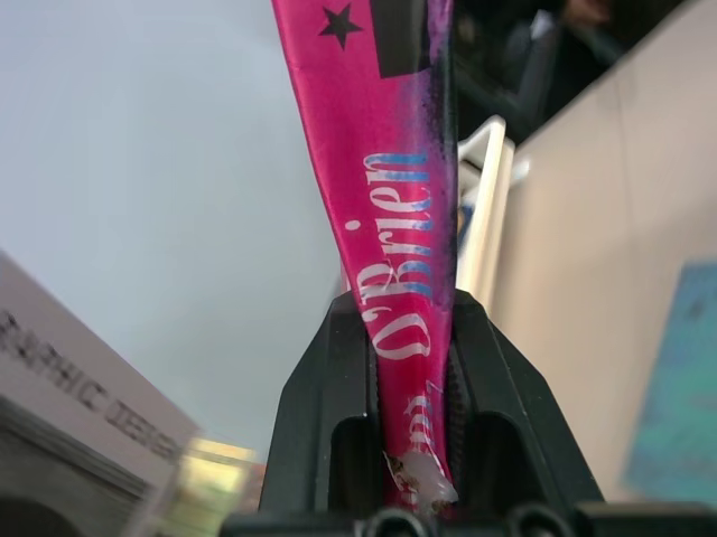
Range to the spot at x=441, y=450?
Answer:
67 millimeters
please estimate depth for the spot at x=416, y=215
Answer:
60 millimeters
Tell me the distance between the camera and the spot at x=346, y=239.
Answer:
63 millimeters
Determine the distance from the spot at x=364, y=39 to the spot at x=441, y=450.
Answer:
59 millimeters
